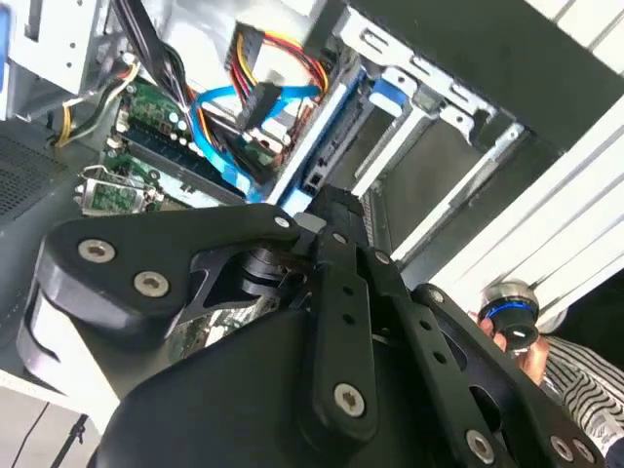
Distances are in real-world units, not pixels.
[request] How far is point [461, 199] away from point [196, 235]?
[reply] 6.2 inches
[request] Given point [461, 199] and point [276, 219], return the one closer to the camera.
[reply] point [276, 219]
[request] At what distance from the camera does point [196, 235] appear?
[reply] 3.5 inches
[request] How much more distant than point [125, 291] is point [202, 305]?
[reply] 1.3 inches
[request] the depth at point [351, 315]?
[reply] 3.3 inches
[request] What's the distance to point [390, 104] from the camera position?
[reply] 7.3 inches
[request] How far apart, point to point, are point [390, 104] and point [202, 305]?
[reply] 5.3 inches
